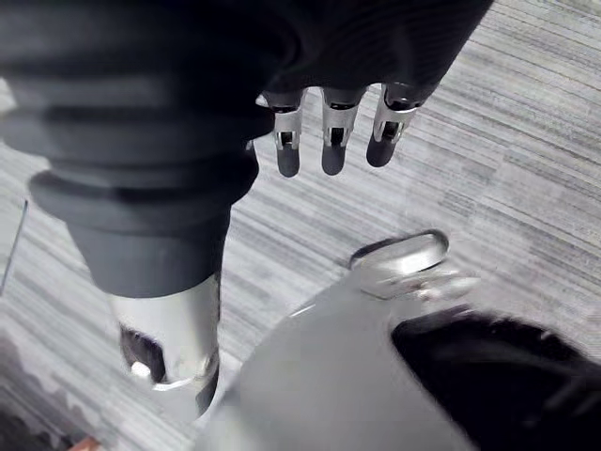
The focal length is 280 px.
From the camera, how far is the spot at pixel 199,259 (mm)? Just the number. Answer: 66
Where along the depth axis is the spot at pixel 599,150, counting from the camera (mm)? Just the number. Answer: 477
How far off is the spot at pixel 251,237 from whoever took this picture (mm)? Just the number. Answer: 616
How far from the spot at pixel 251,237 is the spot at pixel 212,316 (mm)? Just the number. Answer: 544
I want the one farther from the camera, the spot at pixel 585,271 or the spot at pixel 284,430. Answer: spot at pixel 585,271
